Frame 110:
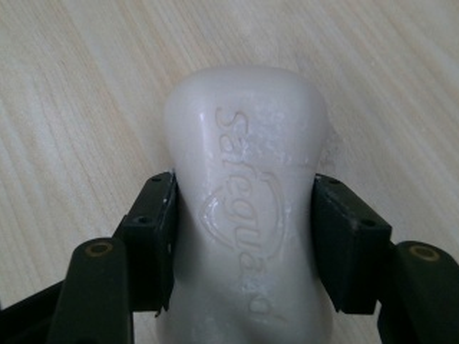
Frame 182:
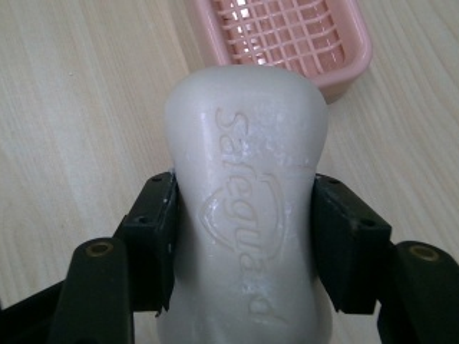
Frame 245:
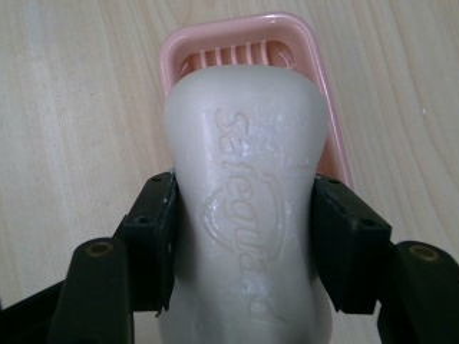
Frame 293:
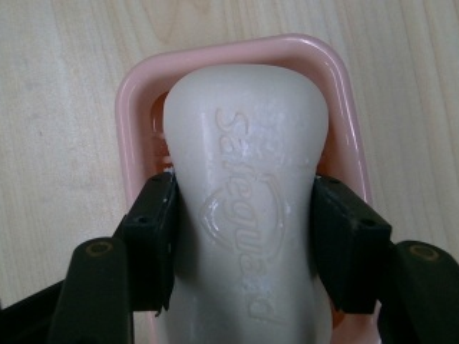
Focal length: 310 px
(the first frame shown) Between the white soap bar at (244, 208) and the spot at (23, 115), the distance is 10.2 centimeters.
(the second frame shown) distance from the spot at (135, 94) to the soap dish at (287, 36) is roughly 9.9 centimeters
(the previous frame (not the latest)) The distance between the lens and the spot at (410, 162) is 20.0 centimeters.
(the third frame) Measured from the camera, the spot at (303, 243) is 7.9 centimeters away.
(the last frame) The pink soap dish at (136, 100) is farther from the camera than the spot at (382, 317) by 3.9 centimeters.
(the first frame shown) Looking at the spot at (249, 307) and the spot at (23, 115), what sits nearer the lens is the spot at (249, 307).
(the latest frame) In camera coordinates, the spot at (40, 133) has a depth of 13.8 centimeters.
